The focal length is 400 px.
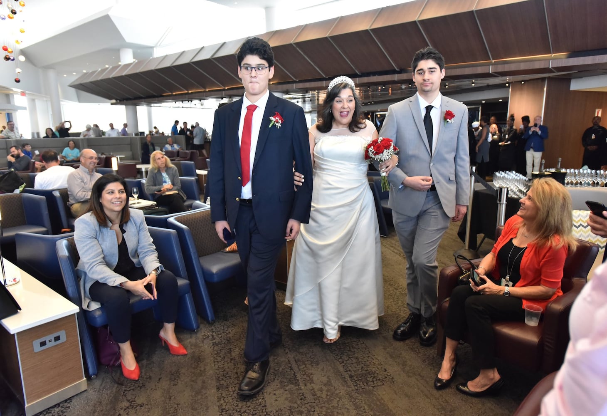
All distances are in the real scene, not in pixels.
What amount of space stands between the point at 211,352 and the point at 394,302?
1.67 meters

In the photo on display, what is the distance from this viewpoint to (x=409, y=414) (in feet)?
7.19

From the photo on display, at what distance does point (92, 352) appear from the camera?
2590 millimetres

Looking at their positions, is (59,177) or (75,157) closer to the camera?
(59,177)

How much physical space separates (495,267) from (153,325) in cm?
262

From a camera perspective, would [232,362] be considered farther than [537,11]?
No

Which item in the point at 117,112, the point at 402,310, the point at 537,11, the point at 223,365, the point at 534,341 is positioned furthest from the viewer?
the point at 117,112

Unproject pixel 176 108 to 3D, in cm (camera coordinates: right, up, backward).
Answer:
(-905, 707, -2867)

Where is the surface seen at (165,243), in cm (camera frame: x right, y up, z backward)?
(-106, -27, -311)

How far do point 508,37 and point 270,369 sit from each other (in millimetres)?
9132

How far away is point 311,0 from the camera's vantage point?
13680 mm

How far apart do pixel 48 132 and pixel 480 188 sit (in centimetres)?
1651

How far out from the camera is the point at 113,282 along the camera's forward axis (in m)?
2.58

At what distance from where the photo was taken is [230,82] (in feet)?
53.4

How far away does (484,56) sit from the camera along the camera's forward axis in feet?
31.2

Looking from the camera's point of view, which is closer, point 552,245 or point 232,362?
point 552,245

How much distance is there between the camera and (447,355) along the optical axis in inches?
97.5

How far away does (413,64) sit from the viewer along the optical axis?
2.77m

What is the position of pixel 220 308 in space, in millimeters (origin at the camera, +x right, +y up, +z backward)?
(-733, -884, -3566)

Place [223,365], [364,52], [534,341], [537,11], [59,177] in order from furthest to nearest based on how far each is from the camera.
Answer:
[364,52]
[537,11]
[59,177]
[223,365]
[534,341]

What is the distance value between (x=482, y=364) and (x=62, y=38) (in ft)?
77.1

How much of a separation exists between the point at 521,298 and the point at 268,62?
1964 mm

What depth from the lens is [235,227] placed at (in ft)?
7.89
